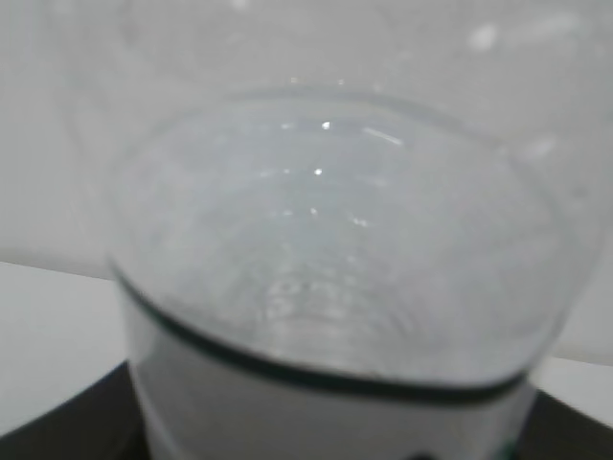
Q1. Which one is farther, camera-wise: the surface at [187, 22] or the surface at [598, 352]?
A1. surface at [598, 352]

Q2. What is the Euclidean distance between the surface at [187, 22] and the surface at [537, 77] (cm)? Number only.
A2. 24.3

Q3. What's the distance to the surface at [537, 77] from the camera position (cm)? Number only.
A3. 31.9

